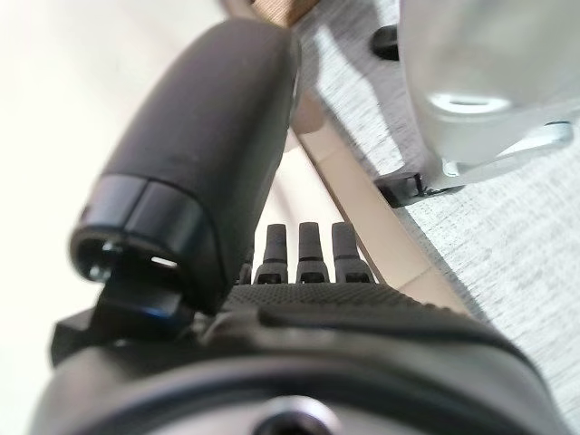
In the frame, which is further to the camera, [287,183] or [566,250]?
[566,250]

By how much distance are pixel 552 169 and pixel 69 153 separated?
2.561ft

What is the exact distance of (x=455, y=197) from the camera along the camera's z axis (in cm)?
55.2

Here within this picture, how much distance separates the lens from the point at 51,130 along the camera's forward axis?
1.117ft

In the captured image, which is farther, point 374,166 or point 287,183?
point 374,166

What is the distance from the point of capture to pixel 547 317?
0.504 metres

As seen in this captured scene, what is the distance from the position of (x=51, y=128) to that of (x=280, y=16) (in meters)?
0.611

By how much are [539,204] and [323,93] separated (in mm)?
486

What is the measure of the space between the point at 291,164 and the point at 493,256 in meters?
0.458

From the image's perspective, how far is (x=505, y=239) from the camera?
52.4cm

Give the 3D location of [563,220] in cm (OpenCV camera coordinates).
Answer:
(54.0, 1.1, 49.3)

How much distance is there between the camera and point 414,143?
1.931 ft

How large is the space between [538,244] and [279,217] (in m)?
0.525

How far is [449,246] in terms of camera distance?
55.5cm

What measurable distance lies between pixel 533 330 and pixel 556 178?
11.34 inches

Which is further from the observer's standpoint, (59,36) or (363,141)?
(363,141)

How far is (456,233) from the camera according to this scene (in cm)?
55.1

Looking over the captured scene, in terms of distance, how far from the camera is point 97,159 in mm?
326

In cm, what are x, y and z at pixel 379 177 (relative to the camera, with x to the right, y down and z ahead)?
(24.9, -8.5, 61.5)

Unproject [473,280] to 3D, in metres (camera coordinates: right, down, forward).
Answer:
(0.406, 0.130, 0.542)

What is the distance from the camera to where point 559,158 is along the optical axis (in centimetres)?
49.4
